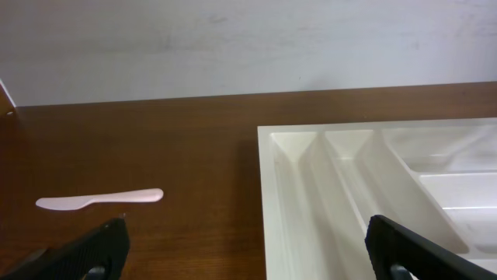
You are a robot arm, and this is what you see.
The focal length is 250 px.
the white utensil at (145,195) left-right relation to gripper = Left.
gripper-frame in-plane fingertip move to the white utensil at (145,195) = Left 141 mm, then down 144 mm.
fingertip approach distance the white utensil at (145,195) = 201 mm.
